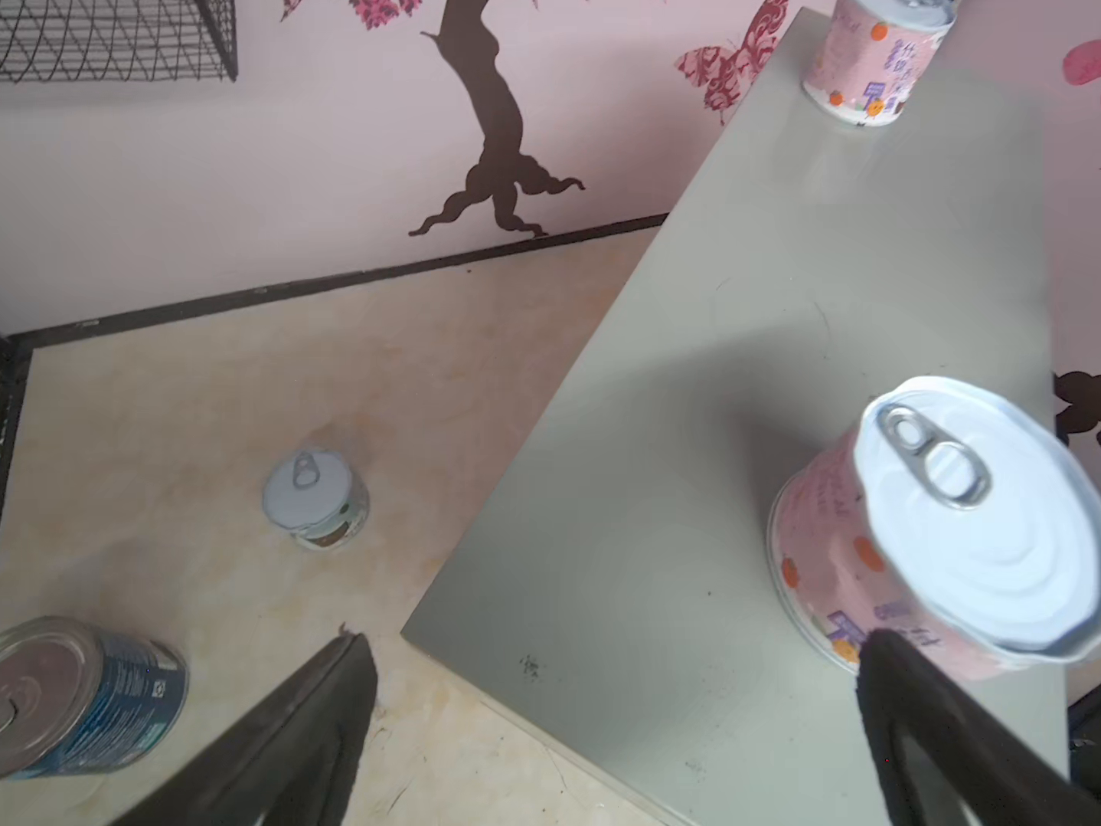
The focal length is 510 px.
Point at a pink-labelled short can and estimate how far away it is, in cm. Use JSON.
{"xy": [890, 15], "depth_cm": 31.7}
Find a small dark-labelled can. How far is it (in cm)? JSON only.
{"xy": [63, 698], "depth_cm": 32.8}
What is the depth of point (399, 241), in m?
0.697
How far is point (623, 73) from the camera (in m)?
0.656
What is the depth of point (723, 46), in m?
0.688
